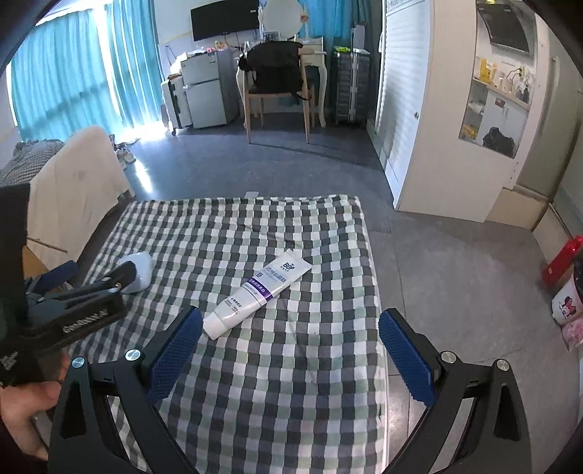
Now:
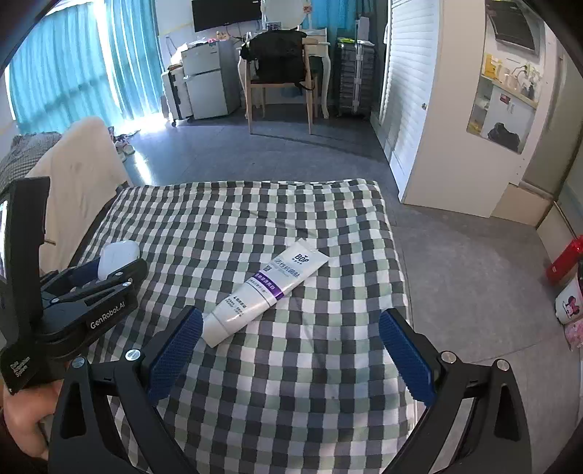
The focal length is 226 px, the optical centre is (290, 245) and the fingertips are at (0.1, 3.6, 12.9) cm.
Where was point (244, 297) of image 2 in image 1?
[240, 298]
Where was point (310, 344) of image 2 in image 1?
[294, 337]
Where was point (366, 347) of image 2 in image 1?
[341, 340]
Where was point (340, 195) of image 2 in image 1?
[324, 210]
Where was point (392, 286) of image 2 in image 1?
[365, 289]
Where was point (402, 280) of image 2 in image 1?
[376, 284]
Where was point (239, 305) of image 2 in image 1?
[235, 304]
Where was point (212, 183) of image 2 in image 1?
[212, 200]
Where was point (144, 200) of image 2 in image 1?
[151, 214]
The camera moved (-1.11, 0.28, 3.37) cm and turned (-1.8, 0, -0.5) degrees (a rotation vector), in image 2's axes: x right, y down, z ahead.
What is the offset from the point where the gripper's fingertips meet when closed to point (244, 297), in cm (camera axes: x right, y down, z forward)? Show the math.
In image 1: (240, 298)
Lens distortion: small
Corrected for the turn = (240, 298) rotated by (1.8, 0, 0.5) degrees = (240, 290)
Disparity in y = 290 - 297 = -7 px, too small to triangulate
Depth ≈ 15.3 cm
Right of the camera ≈ -3.2 cm
Down from the camera ≈ 3.7 cm
From the fingertips = (right, down, depth) - fingertips = (-3.2, 3.7, 15.3) - (0.1, 3.6, 12.9) = (-3.3, 0.1, 2.4) cm
Would the fingertips close on that exact spot? no
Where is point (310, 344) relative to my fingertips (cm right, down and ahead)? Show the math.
In image 1: (294, 337)
Lens distortion: too large to triangulate
Depth ≈ 14.0 cm
Right of the camera ≈ 1.3 cm
Down from the camera ≈ 6.7 cm
From the fingertips = (right, down, depth) - fingertips = (1.3, 6.7, 14.0) - (0.1, 3.6, 12.9) = (1.2, 3.1, 1.1) cm
Would the fingertips close on that exact spot? no
